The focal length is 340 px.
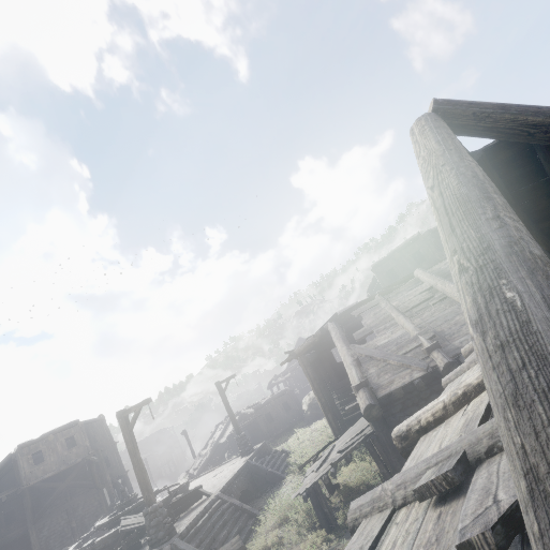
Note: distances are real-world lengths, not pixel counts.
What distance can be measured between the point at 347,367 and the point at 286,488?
8.39m

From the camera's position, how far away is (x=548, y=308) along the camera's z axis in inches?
54.7

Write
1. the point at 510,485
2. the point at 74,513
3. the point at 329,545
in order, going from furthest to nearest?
1. the point at 74,513
2. the point at 329,545
3. the point at 510,485

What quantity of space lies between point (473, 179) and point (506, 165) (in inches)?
141

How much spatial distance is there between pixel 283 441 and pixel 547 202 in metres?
28.8

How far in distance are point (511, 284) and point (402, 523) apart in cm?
235

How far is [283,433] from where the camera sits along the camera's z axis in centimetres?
3427

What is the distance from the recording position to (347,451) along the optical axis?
10.7m

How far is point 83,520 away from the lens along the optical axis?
28.6 m

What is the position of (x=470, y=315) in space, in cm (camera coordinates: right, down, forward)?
(94, 19, 168)

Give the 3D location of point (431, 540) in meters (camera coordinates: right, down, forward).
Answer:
(1.02, 1.74, 2.35)

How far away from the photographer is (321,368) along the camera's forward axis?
20588 millimetres

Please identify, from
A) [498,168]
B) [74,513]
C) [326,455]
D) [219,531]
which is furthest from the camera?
[74,513]

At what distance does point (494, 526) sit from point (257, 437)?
36.0m

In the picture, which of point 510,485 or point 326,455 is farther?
point 326,455

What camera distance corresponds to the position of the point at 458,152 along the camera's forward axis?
307 cm

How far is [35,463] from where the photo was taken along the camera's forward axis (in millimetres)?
34360

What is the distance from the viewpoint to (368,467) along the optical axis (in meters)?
13.5

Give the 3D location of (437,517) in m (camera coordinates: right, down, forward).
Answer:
(1.16, 1.72, 2.55)

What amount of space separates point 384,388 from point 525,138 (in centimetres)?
806

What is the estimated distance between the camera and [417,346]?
37.5ft

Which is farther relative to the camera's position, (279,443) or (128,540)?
(279,443)
